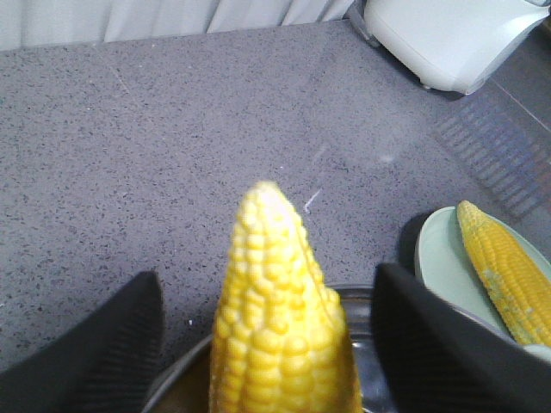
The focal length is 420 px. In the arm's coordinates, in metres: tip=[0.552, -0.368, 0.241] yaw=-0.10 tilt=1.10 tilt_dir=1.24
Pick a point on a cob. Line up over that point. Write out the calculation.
Cob: pixel (517, 287)
Spot straight below the gripper: (267, 293)
Gap right in the picture ≈ 0.295 m
Gap up in the picture ≈ 0.111 m
Picture right, in the arm's axes = (cos(yaw), sin(yaw)) = (cos(-0.10), sin(-0.10)) = (0.995, -0.100)
Picture up, in the arm's axes = (-sin(yaw), cos(yaw)) = (0.100, 0.995)
Move = gap right × picture right + gap up × picture up = 0.295 × (0.995, -0.100) + 0.111 × (0.100, 0.995) = (0.305, 0.081) m
New position = tip + move = (0.552, -0.368) + (0.305, 0.081) = (0.857, -0.287) m
Length of the move = √(0.305² + 0.081²) = 0.316 m
Lined up to begin with (within 0.02 m)? 0.316 ≥ 0.02, so no
